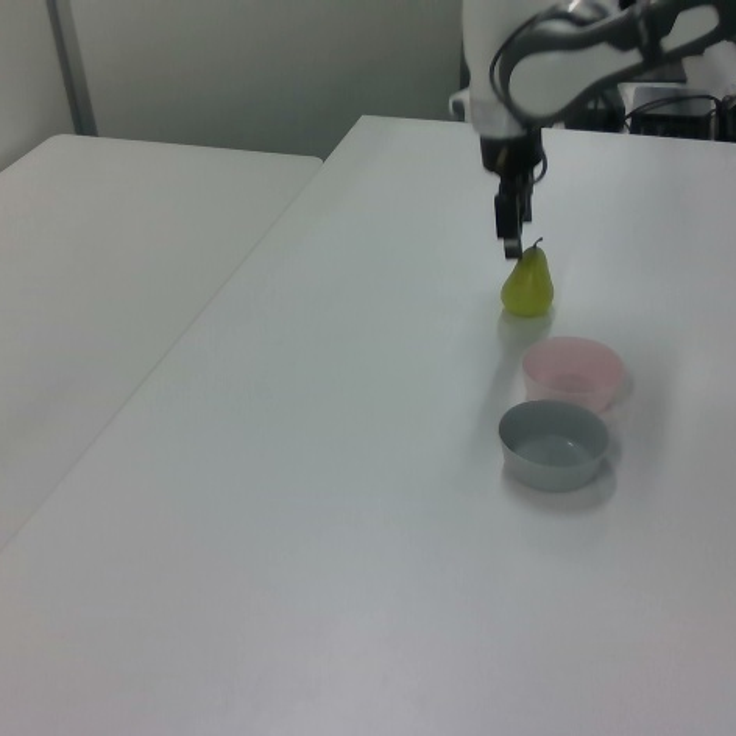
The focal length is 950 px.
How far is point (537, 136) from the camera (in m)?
1.148
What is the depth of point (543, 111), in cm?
99.2
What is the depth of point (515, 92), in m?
0.993
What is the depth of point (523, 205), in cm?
119.2
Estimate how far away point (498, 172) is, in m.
1.172
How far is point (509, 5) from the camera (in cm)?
103.7
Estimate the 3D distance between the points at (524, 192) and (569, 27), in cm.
25.6
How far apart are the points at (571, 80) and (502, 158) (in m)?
0.202
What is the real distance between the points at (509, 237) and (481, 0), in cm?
28.4
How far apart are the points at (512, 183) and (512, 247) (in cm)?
8.3
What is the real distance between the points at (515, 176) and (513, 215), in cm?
4.9
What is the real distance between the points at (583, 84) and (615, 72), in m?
0.032
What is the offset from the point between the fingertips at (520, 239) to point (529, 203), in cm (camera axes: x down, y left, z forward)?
-5.0, -1.5, 1.0
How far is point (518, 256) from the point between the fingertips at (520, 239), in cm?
5.8
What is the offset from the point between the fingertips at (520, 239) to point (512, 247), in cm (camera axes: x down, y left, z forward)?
1.8, 2.2, -5.5
